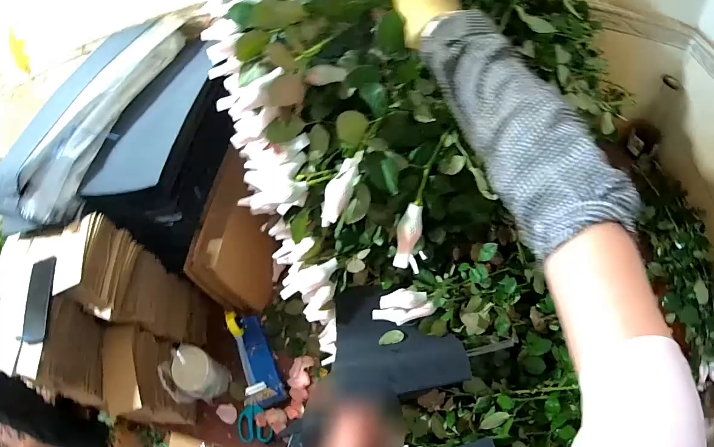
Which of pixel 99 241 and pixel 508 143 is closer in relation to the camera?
pixel 508 143

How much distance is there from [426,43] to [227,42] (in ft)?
1.031

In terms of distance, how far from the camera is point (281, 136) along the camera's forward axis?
1.675ft

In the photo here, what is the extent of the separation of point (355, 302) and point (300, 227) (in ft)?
0.573

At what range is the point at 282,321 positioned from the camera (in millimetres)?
821

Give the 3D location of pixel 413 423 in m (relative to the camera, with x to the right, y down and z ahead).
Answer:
(0.090, 0.341, 0.568)

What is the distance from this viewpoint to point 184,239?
2.286 feet

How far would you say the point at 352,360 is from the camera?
62.9 cm

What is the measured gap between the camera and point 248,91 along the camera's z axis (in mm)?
460

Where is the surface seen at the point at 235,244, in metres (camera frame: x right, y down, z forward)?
(-0.246, 0.043, 0.728)

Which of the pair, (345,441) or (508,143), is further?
(345,441)

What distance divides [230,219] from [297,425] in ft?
1.406

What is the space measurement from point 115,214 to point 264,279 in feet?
1.177

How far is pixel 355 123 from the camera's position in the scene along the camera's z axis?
18.00 inches

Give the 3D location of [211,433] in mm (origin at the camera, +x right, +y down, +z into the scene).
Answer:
(-328, 454, 682)

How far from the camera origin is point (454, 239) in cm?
71.5

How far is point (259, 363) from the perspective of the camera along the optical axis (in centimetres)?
72.7

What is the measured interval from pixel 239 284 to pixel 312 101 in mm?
422

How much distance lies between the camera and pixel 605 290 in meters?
0.210

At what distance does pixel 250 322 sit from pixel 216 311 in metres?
0.158
